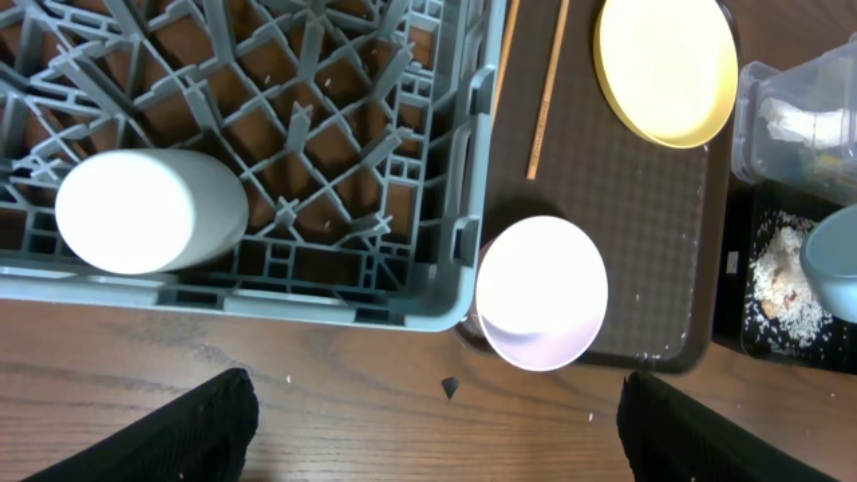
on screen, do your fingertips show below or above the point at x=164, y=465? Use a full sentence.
The fingertips appear above the point at x=164, y=465 in the picture.
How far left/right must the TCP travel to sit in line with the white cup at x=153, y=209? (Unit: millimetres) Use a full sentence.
Centering the tool tip on the white cup at x=153, y=209 calls for a sideways translation of 127 mm left.
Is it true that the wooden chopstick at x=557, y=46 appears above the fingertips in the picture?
Yes.
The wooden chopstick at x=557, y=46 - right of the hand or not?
Yes
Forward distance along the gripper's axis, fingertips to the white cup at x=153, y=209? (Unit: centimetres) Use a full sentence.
Along the gripper's pointing direction, the white cup at x=153, y=209 lies ahead of the fingertips by 11.2 cm.
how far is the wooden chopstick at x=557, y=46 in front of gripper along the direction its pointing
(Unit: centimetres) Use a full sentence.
Moving straight along its axis, the tool tip reaches the level of the wooden chopstick at x=557, y=46 after 36.8 cm.
